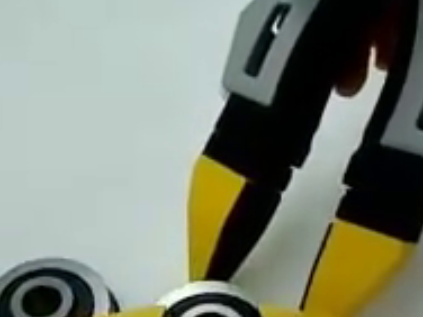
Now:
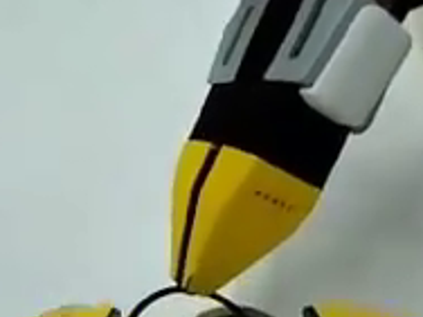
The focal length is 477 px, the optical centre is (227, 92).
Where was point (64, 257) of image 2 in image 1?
[54, 220]
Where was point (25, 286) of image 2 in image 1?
[9, 247]
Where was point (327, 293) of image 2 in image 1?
hidden
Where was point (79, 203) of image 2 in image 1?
[78, 167]
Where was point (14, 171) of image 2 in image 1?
[14, 134]
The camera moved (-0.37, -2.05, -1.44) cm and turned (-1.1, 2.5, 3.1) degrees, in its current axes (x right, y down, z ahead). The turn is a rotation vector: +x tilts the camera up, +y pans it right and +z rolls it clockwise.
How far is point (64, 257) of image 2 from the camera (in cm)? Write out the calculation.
Same point in image 1: (54, 220)
Lens distortion: too large to triangulate
Depth ≈ 19.8 cm
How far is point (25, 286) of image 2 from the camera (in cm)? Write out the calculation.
Same point in image 1: (9, 247)
Lens distortion: too large to triangulate
Depth ≈ 18.2 cm
